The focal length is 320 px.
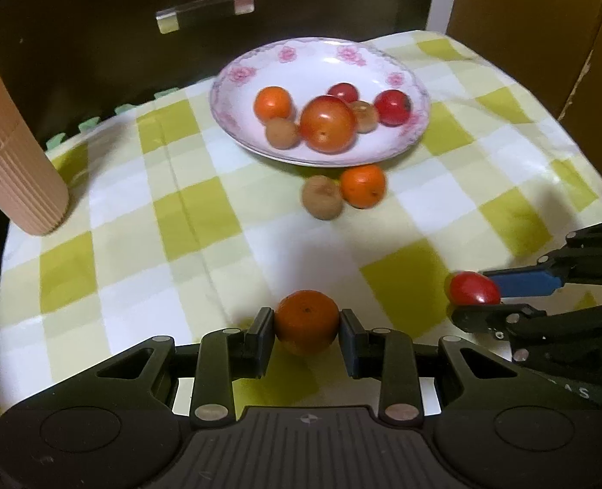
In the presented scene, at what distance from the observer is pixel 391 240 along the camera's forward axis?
0.719 feet

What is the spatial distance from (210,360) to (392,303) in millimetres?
140

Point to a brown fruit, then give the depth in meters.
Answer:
(323, 197), 0.208 meters

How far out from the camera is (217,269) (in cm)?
20.6

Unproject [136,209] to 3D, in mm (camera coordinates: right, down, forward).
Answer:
(-128, -27, 228)

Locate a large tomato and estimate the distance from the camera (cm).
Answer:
(328,124), 22.0 cm

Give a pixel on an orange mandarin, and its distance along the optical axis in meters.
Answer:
[307,325], 0.141 meters

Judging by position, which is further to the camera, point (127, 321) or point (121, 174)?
point (121, 174)

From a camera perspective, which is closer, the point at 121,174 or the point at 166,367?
the point at 166,367

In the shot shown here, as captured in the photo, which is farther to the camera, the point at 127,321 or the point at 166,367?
the point at 127,321

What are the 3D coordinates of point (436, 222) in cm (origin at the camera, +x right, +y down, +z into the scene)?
(10.0, -1.6, 22.6)

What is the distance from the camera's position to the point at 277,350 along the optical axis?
0.596 feet

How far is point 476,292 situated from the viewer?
170 mm

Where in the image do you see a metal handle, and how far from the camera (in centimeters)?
(206, 9), 23.0 centimeters

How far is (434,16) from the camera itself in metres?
0.729

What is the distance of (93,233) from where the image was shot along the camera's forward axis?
0.216m

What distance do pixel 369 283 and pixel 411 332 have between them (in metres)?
0.042

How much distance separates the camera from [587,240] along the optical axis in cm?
13.3

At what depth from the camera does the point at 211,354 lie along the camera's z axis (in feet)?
0.291

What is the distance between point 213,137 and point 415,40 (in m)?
0.288

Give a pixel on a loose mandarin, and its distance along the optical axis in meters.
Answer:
(362, 186), 0.211 meters

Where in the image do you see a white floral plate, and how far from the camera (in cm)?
(240, 80), 27.2 cm

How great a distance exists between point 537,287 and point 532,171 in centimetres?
15.6
